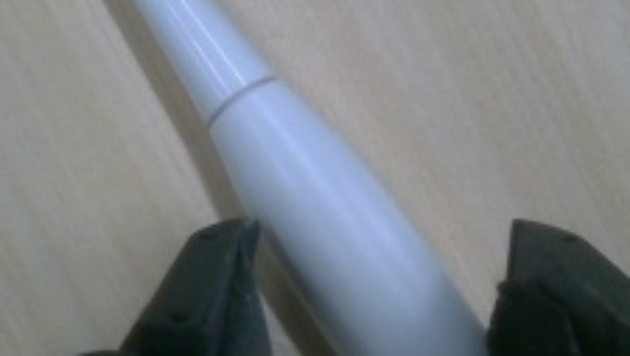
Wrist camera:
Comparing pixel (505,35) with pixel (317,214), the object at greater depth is pixel (505,35).
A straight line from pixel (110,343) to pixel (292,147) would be five centimetres long.
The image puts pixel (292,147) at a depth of ten centimetres.
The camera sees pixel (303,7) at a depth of thirteen centimetres.
